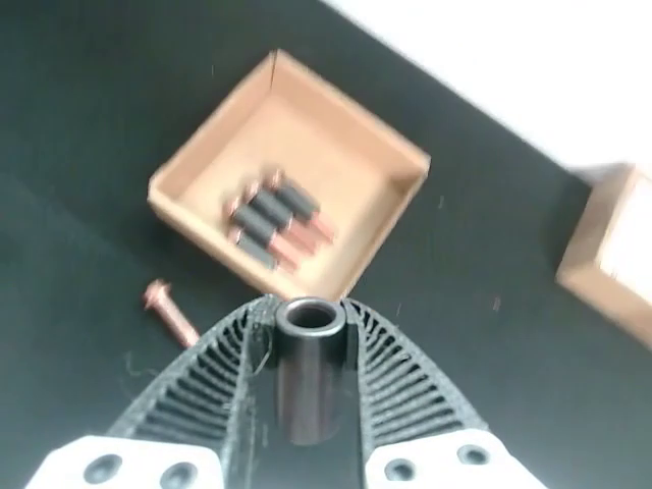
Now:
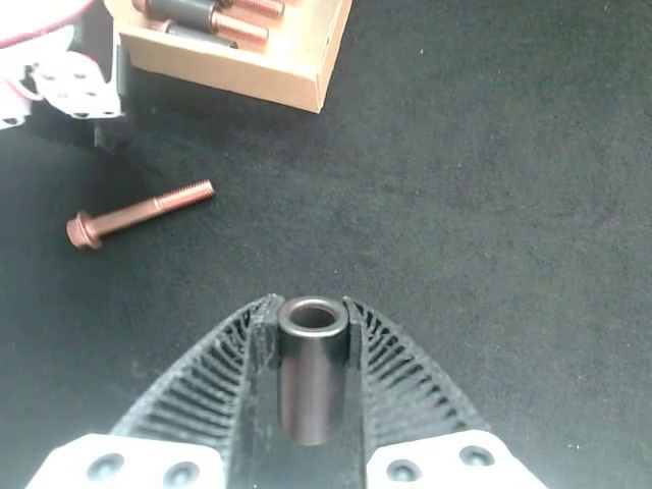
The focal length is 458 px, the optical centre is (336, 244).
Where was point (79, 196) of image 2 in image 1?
[129, 315]
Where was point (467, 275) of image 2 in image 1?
hidden
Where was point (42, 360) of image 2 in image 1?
[48, 433]
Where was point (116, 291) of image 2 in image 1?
[126, 398]
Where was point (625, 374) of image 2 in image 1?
out of view
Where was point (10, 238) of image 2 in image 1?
[63, 329]
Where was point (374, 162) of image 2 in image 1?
hidden
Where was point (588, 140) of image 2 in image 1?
[490, 400]
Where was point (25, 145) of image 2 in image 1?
[104, 262]
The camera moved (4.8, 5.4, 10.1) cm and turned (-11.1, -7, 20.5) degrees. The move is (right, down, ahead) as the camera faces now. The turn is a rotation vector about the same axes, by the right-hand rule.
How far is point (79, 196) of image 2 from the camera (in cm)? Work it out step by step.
Match in image 1: (129, 315)
Lens distortion: small
Corrected for the turn = (129, 315) rotated by (11.1, 7, -20.5) degrees = (216, 280)
Shift in x = 216 - 79 = 137 px
Pixels from centre = 216 - 336 = -120 px
Depth = (focal length * move right - pixels from centre * move ahead) / shift = (458 * 4.8 - (-120) * 10.1) / 137 = (2198.4 - (-1212)) / 137 = 3410.4 / 137 = 24.9 cm
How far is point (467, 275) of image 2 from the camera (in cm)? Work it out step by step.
Match in image 1: hidden, so can't triangulate
Depth by eye ~ 24.7 cm
